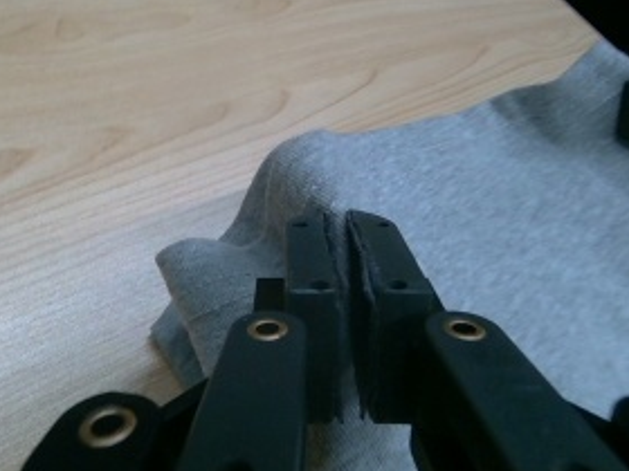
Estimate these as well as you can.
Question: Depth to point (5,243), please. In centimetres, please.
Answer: 14.6

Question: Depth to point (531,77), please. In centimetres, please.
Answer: 33.5

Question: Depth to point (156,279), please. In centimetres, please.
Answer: 16.0

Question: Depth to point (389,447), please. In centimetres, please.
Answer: 9.4

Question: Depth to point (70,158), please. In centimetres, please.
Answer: 17.0

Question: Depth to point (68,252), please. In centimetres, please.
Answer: 15.2

